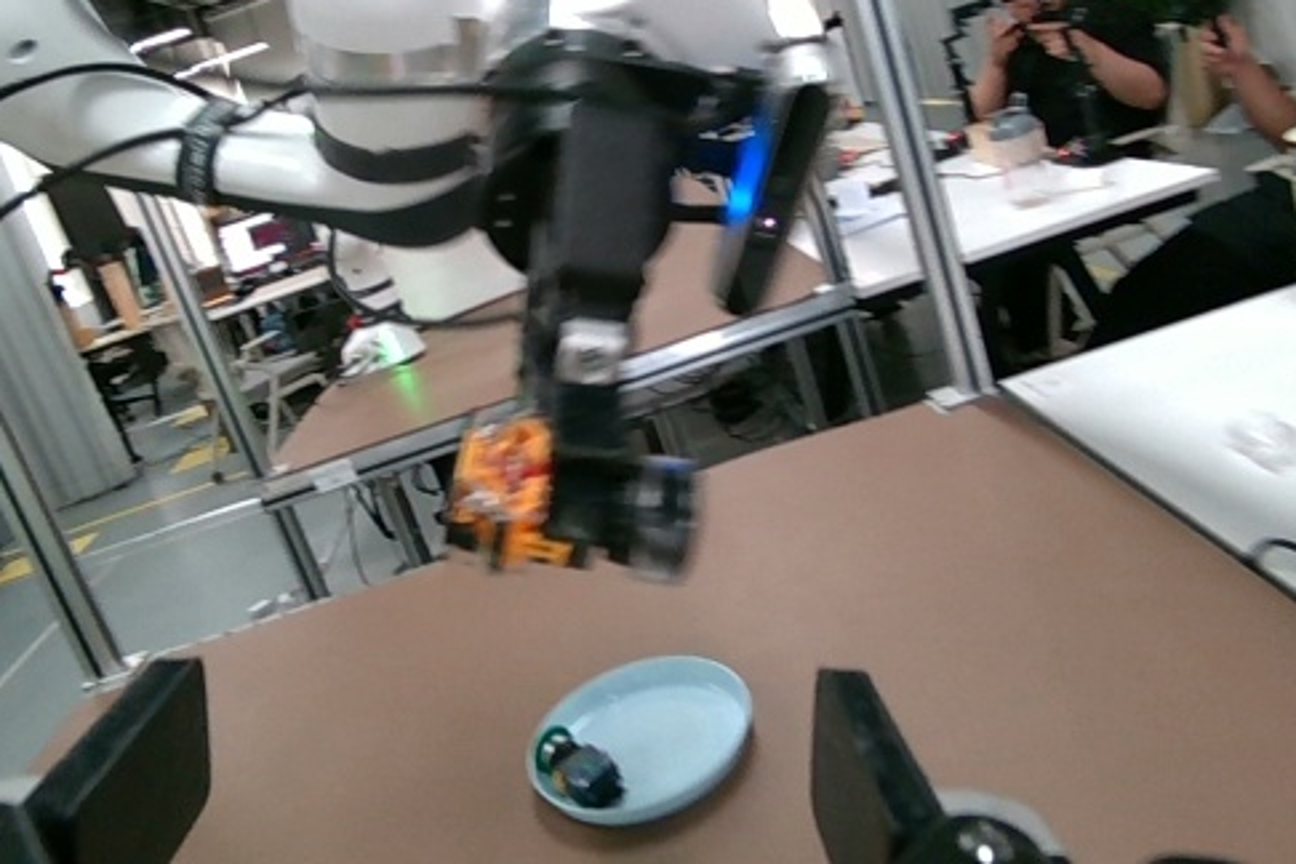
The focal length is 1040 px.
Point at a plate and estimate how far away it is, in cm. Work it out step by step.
Position in the image: (673, 716)
Endpoints: (539, 792), (745, 690)
Span in pixels = sqrt((745 - 539)**2 + (792 - 690)**2) = 230 px
Physical span ~ 18.1 cm
Distance from the camera = focal length * physical span / span in pixels = 1040 * 18.1 / 230 = 81.8 cm
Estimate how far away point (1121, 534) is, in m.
0.906
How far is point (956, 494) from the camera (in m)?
1.067
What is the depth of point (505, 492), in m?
0.403
